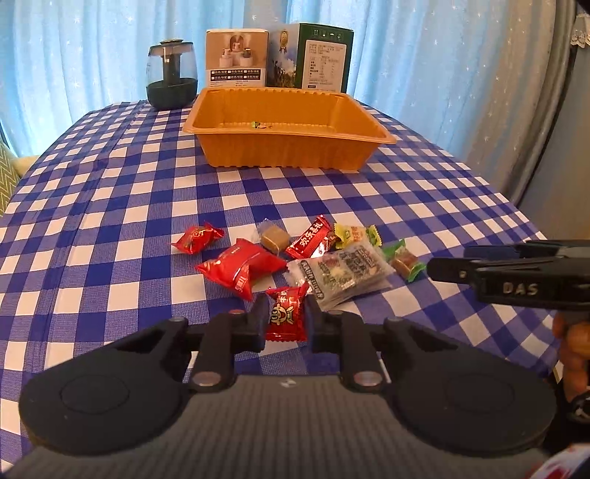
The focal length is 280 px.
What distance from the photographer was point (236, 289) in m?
0.183

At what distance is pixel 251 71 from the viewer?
0.518m

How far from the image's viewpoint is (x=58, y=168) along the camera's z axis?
12.72 inches

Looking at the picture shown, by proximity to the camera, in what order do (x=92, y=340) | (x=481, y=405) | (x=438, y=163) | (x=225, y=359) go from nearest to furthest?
(x=481, y=405)
(x=225, y=359)
(x=92, y=340)
(x=438, y=163)

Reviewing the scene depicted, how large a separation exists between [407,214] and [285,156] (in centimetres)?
16.8

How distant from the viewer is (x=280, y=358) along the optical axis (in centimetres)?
16.9

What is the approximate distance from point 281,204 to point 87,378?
26.3 centimetres

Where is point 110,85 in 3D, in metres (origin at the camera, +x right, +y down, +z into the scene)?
(-0.632, -0.527, 0.724)

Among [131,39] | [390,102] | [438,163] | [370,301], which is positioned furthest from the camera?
[390,102]

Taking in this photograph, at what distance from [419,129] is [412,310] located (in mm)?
913

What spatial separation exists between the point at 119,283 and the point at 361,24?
0.888 metres

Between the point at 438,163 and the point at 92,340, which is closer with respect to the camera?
the point at 92,340

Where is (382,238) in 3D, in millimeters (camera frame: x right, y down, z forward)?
(98, 5, 273)

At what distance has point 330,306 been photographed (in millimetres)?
195

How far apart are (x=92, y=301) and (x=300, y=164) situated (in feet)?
0.965

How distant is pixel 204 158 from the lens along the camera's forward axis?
36.4cm

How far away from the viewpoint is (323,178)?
13.78 inches

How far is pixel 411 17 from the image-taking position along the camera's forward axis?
62.3cm

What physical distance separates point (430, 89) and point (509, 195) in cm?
68.0

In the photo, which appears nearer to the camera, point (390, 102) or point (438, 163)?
point (438, 163)

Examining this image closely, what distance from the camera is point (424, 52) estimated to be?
703 mm

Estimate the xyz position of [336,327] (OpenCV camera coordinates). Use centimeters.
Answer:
(1.8, 3.5, 9.6)

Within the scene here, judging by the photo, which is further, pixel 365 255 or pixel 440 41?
pixel 440 41
